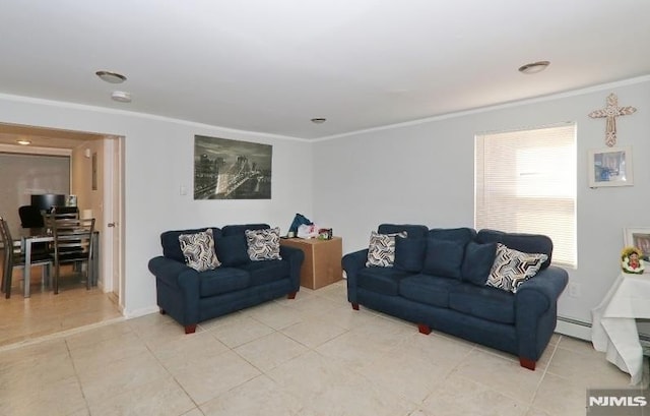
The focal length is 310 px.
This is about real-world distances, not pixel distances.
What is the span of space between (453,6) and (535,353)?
7.88ft

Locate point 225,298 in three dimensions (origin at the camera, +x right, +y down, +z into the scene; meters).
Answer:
(-1.04, 0.95, 3.29)

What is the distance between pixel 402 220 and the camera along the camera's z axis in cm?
419

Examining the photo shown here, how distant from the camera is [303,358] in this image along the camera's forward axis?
2561mm

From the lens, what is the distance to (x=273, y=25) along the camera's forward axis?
1699mm

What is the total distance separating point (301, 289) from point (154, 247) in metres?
1.95

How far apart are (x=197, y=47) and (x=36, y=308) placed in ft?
12.2

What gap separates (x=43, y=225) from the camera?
251 inches

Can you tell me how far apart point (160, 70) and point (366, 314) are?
2.99m

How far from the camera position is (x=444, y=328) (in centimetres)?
285

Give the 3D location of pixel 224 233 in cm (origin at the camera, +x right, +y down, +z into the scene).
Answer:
(-131, 33, 410)

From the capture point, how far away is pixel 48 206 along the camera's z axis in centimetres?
584

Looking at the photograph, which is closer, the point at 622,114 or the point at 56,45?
the point at 56,45

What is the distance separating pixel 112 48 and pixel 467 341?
3513 mm

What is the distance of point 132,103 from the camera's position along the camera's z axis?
309 cm

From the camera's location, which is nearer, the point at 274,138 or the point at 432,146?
the point at 432,146

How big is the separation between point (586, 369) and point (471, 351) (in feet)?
2.57

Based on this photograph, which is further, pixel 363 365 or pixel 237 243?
pixel 237 243

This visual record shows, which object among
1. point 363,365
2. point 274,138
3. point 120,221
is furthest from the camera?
point 274,138

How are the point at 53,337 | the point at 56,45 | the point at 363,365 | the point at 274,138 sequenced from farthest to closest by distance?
1. the point at 274,138
2. the point at 53,337
3. the point at 363,365
4. the point at 56,45

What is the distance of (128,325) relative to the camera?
3219 mm

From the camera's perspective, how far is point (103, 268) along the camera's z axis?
14.4 feet

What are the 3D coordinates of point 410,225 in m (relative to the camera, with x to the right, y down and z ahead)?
(1.08, 0.22, 3.94)
